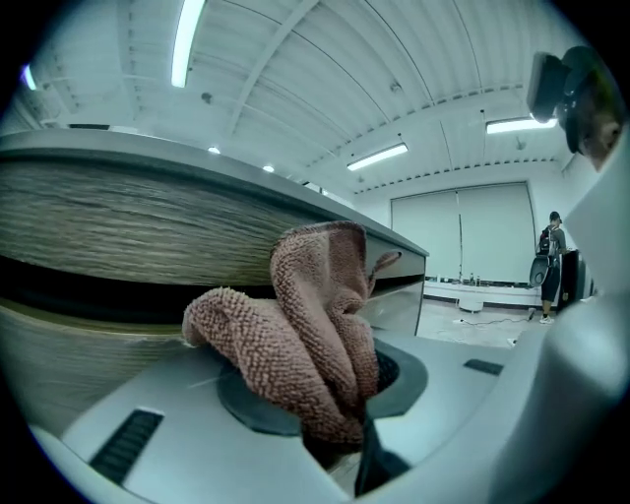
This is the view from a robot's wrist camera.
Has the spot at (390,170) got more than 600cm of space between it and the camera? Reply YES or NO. NO
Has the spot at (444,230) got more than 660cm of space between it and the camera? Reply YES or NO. NO
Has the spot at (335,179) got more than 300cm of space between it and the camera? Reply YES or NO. YES
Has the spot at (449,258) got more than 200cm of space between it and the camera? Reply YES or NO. YES
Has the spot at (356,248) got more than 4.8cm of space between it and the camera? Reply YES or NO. YES
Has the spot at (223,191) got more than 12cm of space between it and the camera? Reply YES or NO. NO
